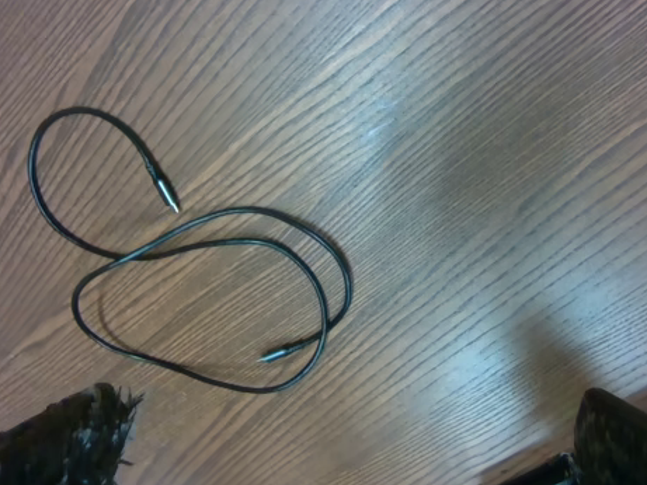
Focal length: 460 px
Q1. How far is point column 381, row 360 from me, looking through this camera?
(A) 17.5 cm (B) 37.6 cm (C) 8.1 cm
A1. B

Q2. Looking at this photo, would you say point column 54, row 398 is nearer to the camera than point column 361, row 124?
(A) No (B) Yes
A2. A

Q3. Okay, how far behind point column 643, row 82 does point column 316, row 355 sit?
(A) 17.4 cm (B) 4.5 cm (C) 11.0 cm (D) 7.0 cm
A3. C

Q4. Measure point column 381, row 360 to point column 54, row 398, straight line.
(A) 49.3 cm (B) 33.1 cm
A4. B

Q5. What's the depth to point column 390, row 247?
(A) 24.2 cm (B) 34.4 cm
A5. B

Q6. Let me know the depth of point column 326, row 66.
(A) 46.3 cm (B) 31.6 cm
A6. B

